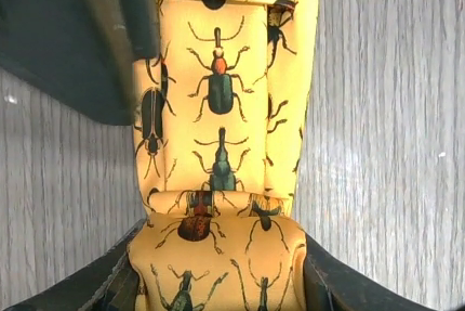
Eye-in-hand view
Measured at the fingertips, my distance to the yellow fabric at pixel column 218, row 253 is 4.2 centimetres.
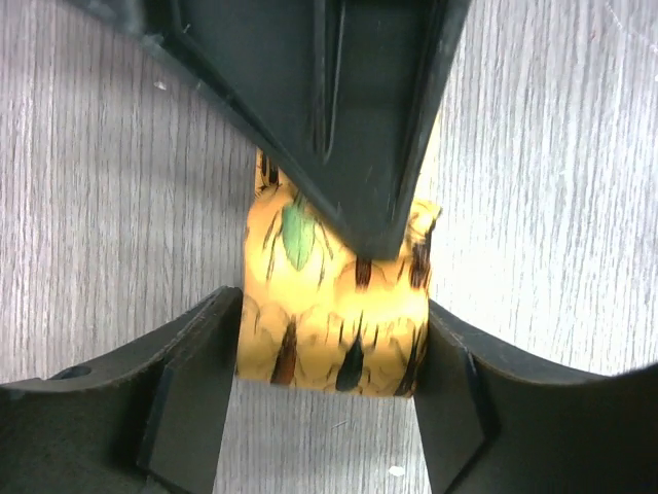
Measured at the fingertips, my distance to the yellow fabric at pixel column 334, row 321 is 4.0 centimetres.
